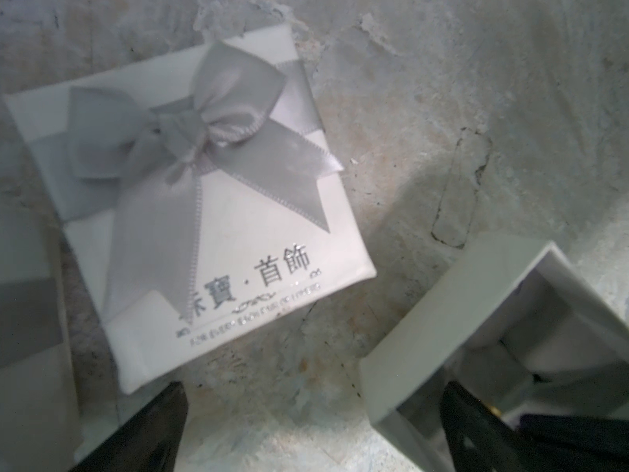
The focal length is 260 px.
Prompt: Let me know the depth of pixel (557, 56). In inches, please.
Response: The depth is 5.6 in.

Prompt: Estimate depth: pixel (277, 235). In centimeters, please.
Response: It's 7.1 cm away.

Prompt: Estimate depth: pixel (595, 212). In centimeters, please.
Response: Estimated at 14.4 cm.

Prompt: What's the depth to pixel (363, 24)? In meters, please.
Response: Pixel (363, 24) sits about 0.121 m away.

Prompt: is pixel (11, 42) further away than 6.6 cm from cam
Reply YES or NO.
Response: YES

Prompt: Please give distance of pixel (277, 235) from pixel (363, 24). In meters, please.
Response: I get 0.107 m.

